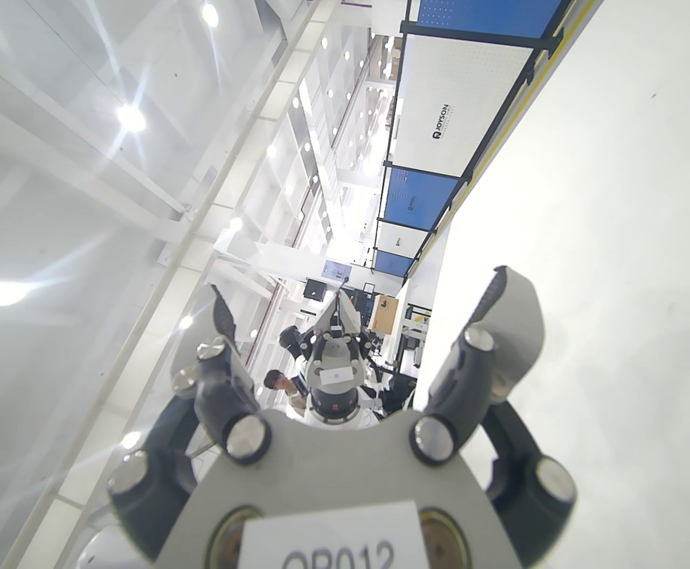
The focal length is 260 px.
1. Check whether the distance from the camera to pixel (591, 119) exceeds 0.63 metres. (Y/N)
N
2. what depth is pixel (170, 13) at
Use m. Number only.
4.85
3. Is it the case that pixel (475, 58) lies farther from the camera than pixel (77, 159)? (Y/N)
N
4. How far is pixel (530, 122) from me, looking through this camera in m? Number only.
0.41
5. In this picture, how far from the camera is pixel (138, 319) in m? Number only.
5.22
